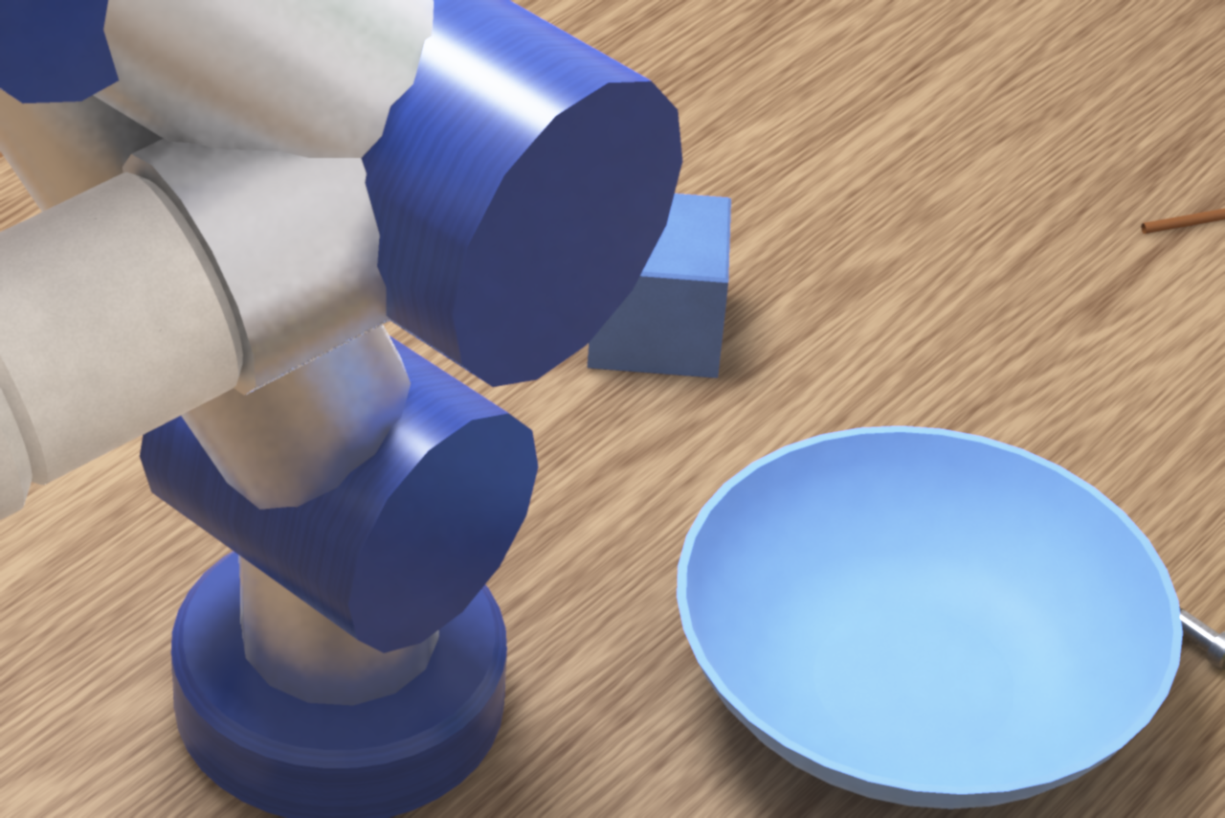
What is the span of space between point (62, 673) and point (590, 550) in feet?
0.62

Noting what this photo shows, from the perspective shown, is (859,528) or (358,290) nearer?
(358,290)

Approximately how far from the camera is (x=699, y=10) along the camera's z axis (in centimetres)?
133.9

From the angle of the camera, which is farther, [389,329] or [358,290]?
[389,329]

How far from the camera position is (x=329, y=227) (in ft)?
2.38

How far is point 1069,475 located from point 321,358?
1.054 ft

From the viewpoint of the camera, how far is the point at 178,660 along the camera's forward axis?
100.0 cm

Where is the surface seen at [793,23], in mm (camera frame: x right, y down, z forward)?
(78, -166, 1336)

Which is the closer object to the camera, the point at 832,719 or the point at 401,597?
the point at 401,597

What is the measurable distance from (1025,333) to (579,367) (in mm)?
174

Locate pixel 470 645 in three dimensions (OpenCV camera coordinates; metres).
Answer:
(-0.046, 0.077, 1.010)

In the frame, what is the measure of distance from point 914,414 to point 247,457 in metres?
0.34

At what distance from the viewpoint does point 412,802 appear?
99.5cm

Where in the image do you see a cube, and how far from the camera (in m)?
(675, 298), 1.138 m

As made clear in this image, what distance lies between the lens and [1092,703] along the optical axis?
1.04 meters

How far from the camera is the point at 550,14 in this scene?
1330 millimetres

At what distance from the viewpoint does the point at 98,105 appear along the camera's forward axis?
74.0cm

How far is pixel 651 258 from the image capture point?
113.8 cm
